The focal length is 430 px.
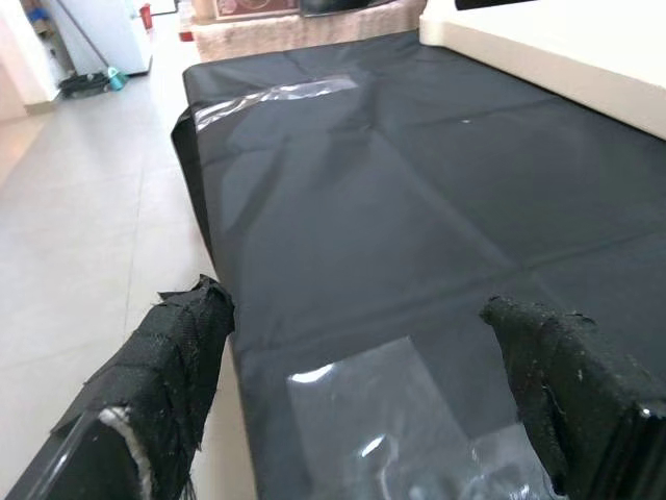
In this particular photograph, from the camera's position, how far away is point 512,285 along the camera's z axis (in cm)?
22.0

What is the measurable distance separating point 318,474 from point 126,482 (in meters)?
0.11

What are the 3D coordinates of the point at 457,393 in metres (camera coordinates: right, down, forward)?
(0.051, 0.058, 0.176)

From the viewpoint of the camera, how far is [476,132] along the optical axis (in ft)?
1.20

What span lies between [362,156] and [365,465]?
24.7cm

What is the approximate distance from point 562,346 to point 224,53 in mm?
1005

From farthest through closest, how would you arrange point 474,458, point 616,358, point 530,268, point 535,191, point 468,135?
point 468,135, point 535,191, point 530,268, point 474,458, point 616,358

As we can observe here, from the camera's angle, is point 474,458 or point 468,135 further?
point 468,135

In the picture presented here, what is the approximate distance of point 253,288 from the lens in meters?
0.24

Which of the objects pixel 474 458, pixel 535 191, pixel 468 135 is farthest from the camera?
pixel 468 135

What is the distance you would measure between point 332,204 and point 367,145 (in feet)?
0.30

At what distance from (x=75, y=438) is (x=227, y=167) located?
312 mm

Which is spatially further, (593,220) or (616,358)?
(593,220)

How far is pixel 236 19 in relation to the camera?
3.044ft

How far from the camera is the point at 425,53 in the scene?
57.9 centimetres

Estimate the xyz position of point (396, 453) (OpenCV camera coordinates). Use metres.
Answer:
(0.023, 0.075, 0.159)

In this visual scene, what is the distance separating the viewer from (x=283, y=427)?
0.17 metres

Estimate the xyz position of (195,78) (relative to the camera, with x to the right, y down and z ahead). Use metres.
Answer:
(-0.191, -0.238, 0.578)

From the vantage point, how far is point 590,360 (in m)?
0.07

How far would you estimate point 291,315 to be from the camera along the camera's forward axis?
0.714 ft

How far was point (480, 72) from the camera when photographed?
1.646 feet

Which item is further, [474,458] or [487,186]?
[487,186]

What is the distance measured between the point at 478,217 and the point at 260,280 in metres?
0.14
